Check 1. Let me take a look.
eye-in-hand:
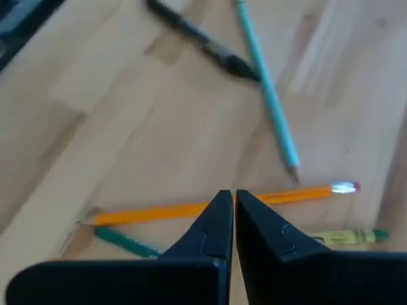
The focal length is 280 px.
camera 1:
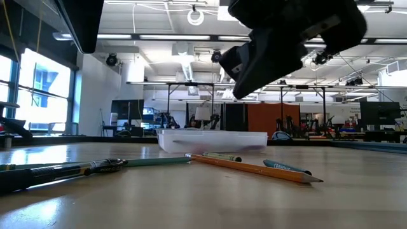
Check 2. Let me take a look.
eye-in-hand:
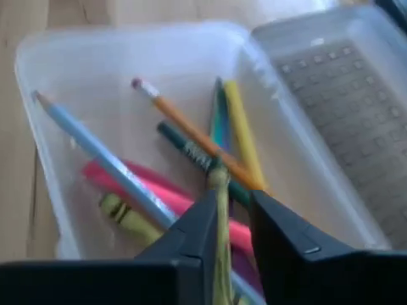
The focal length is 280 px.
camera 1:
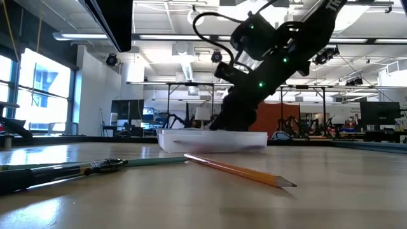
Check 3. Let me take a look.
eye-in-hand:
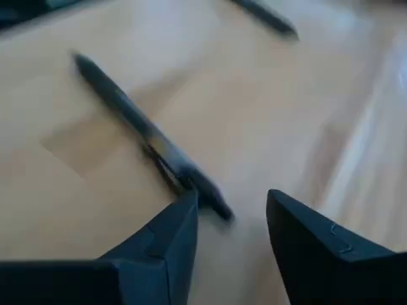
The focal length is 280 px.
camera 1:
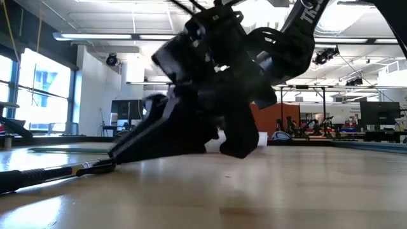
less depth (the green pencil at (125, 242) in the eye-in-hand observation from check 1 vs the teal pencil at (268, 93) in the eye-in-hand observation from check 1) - The green pencil
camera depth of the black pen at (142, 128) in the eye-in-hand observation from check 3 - 13.7 centimeters
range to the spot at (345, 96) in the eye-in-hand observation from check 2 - 23.2 centimeters
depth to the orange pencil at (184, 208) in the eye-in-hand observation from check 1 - 18.5 centimeters
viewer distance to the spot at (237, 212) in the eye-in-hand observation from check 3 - 11.6 centimeters
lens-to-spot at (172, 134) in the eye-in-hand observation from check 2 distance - 15.6 centimeters
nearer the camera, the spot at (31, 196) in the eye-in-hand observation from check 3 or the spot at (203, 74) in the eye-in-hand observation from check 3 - The spot at (31, 196) in the eye-in-hand observation from check 3
